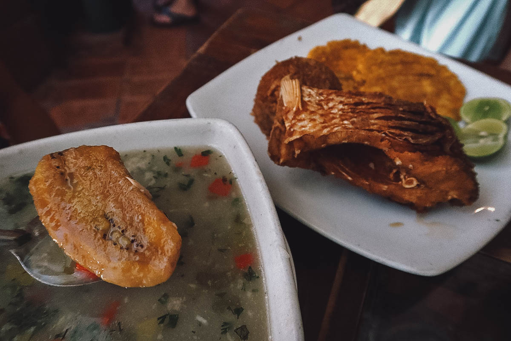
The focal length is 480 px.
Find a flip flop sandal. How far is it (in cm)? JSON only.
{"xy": [174, 18], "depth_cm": 166.9}
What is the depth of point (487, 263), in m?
0.642
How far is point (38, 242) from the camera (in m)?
0.540
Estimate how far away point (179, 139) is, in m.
0.611
